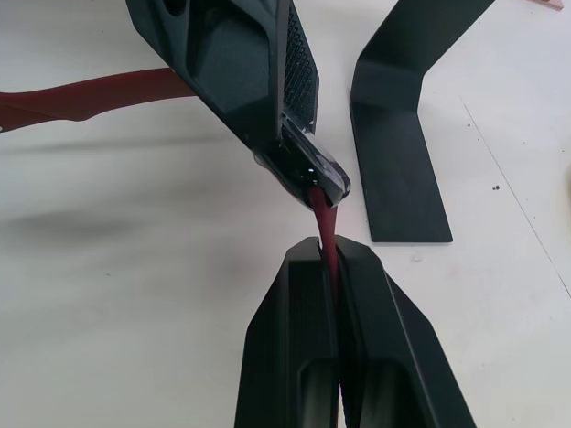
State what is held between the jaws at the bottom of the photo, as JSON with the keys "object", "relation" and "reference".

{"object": "dark red strip", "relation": "between", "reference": "gripper jaws"}

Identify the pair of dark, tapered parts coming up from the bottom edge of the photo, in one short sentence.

They are the jaws of a gripper.

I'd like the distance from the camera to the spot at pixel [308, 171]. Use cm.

Estimated at 7.8 cm.

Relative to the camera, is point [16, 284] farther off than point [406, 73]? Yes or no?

no

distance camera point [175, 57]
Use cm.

Its depth is about 6.2 cm.

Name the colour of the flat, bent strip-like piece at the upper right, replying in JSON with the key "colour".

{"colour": "black"}

